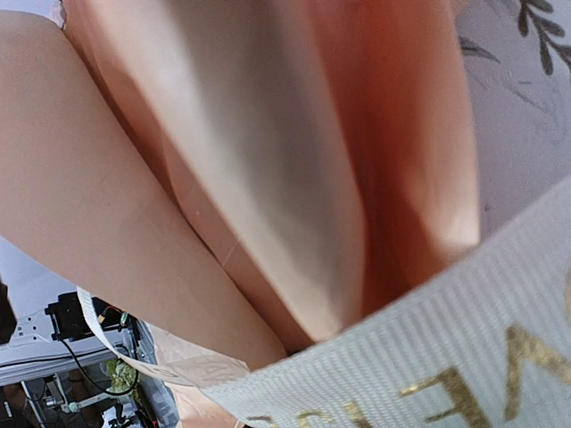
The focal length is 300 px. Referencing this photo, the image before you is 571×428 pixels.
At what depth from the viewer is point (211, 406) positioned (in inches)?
5.62

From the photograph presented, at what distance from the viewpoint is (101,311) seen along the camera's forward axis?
18.78 inches

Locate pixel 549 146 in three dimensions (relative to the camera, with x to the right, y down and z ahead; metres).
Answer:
(0.059, -0.015, 0.049)

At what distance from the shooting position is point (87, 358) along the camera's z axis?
25.87 inches

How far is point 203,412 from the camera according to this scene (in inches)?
5.79

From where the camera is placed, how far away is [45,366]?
0.567m

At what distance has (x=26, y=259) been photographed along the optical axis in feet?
1.769

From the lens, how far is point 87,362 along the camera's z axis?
0.654m

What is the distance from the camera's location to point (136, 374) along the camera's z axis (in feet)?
2.344

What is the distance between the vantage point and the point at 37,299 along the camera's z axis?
1.865 ft
